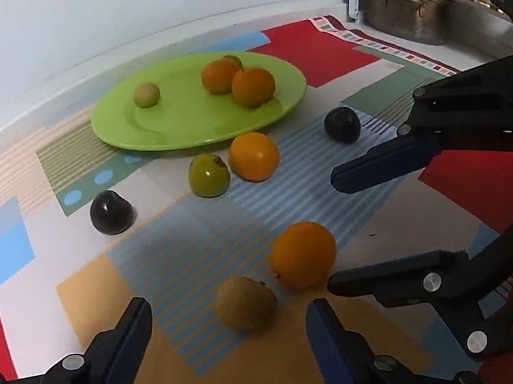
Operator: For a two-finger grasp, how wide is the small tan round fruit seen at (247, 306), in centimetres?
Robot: 2.8 centimetres.
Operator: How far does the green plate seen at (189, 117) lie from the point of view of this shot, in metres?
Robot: 0.273 metres.
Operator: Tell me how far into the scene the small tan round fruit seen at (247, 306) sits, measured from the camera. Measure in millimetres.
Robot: 129 millimetres.
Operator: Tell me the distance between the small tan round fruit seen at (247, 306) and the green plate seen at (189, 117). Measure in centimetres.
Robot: 20.3 centimetres.
